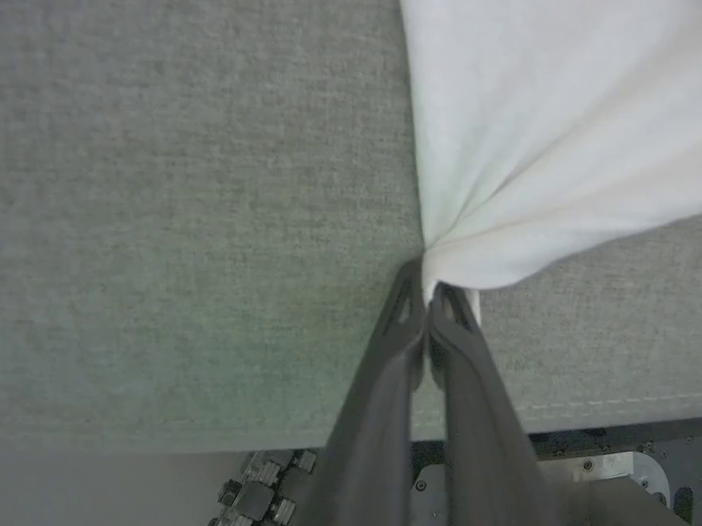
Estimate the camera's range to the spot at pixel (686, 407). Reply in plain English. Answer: It's about 107 mm away.
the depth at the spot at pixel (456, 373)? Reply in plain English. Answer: Approximately 73 mm.
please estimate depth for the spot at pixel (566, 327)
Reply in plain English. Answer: About 102 mm from the camera.
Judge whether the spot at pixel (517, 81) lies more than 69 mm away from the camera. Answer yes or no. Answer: Yes
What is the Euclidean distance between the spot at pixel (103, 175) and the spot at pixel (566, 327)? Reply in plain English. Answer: They're about 121 mm apart.
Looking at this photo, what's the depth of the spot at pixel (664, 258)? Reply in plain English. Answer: That's 96 mm.
